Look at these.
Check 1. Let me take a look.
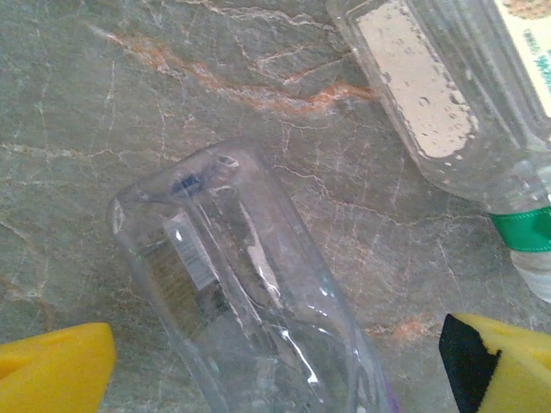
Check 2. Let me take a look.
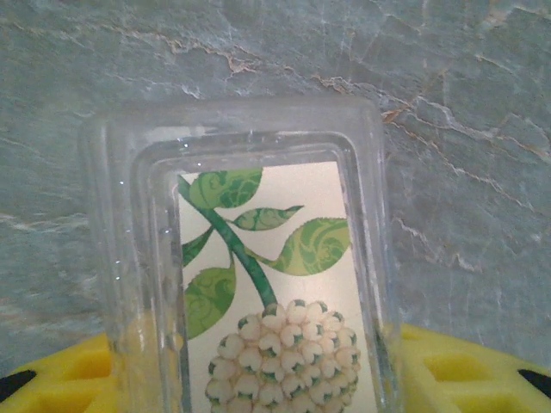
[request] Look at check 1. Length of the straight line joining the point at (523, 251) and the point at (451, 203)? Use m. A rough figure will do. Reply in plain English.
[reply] About 0.04 m, straight-line.
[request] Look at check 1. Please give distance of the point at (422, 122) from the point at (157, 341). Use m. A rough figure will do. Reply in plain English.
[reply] approx 0.13 m
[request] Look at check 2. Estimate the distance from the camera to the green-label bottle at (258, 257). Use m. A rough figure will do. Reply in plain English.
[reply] It's 0.07 m away.
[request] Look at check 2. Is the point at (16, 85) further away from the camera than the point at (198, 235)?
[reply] yep
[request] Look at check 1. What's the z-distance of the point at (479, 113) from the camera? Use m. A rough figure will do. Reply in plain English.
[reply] 0.11 m, roughly.
